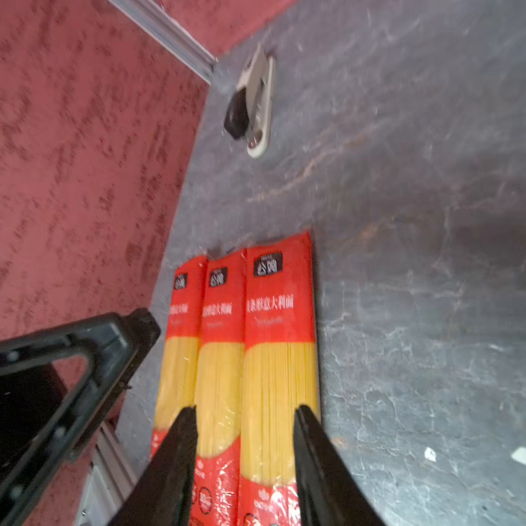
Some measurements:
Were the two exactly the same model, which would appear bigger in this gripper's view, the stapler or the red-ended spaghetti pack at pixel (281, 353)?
the red-ended spaghetti pack
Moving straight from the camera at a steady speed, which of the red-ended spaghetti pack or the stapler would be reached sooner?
the red-ended spaghetti pack
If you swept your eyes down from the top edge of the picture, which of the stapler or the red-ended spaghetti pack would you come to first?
the stapler
